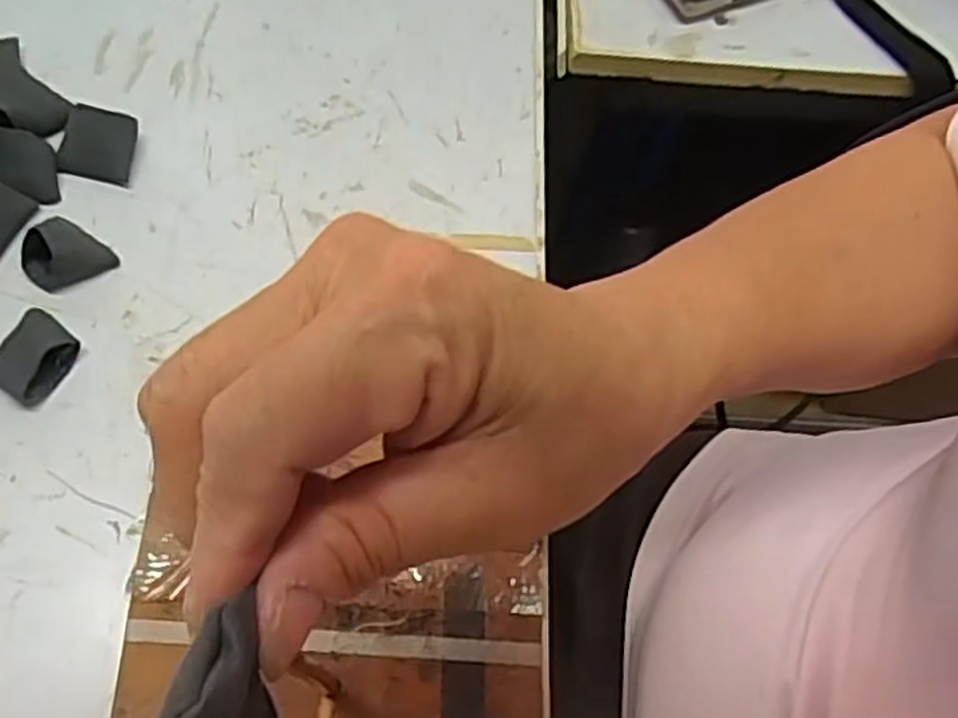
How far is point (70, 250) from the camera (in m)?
0.41
